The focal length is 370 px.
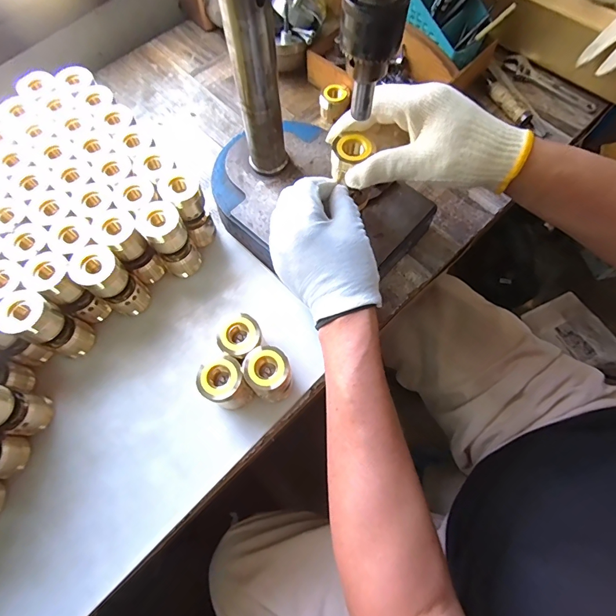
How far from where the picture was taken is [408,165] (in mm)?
324

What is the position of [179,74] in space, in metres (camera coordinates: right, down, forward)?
(-0.200, -0.363, 0.581)

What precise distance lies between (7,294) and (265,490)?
0.875 m

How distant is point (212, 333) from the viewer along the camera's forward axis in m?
0.420

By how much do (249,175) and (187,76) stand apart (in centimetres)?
26.5

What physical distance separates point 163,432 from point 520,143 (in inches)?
16.57

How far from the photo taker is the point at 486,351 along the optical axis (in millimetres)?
539

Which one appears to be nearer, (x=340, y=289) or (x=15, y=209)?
(x=340, y=289)

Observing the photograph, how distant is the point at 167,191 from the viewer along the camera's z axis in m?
0.385

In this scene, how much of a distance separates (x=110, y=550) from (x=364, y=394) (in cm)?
27.4

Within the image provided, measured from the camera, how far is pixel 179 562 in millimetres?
1058

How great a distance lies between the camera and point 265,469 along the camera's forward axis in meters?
1.040

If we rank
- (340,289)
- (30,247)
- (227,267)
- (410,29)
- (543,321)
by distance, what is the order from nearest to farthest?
(340,289), (30,247), (227,267), (410,29), (543,321)

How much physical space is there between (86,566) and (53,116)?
1.527 feet

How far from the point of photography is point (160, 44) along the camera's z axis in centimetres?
60.6

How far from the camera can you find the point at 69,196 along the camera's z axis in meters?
0.386

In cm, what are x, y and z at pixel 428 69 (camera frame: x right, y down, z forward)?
(16.5, -32.6, 51.3)

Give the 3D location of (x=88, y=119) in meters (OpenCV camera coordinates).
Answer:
(-0.247, -0.213, 0.422)

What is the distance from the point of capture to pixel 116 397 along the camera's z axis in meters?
0.390

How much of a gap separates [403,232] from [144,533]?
1.290 feet

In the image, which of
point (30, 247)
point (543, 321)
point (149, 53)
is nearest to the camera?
point (30, 247)

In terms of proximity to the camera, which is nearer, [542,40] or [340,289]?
[340,289]

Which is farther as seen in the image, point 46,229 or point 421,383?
point 421,383
